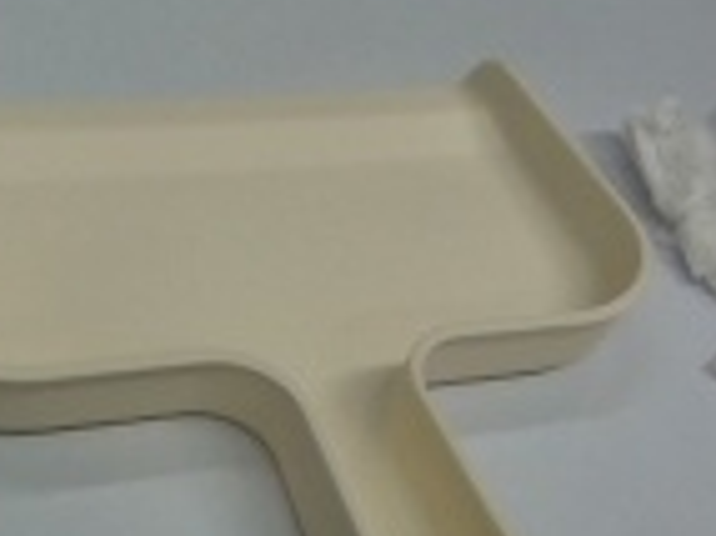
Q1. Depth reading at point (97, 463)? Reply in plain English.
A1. The range from the camera to point (97, 463) is 19.4 cm.

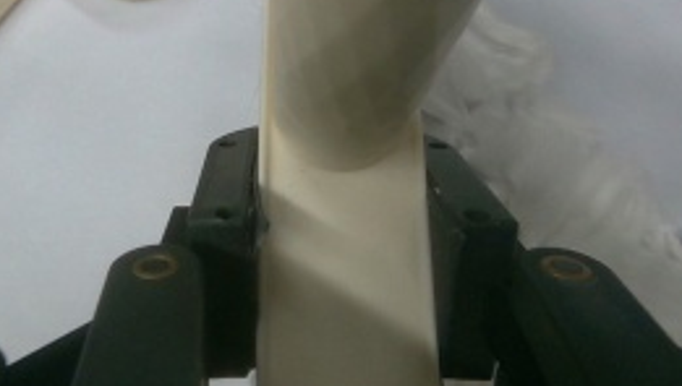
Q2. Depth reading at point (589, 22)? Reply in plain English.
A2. The range from the camera to point (589, 22) is 17.2 cm.

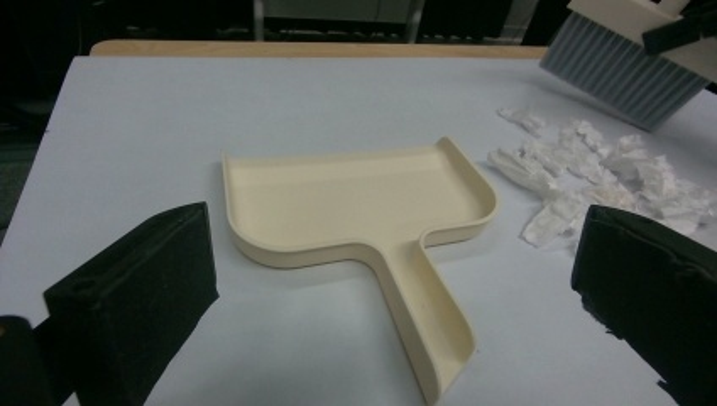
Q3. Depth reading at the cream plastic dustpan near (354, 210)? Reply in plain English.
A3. The range from the camera to the cream plastic dustpan near (354, 210) is 24.0 cm.

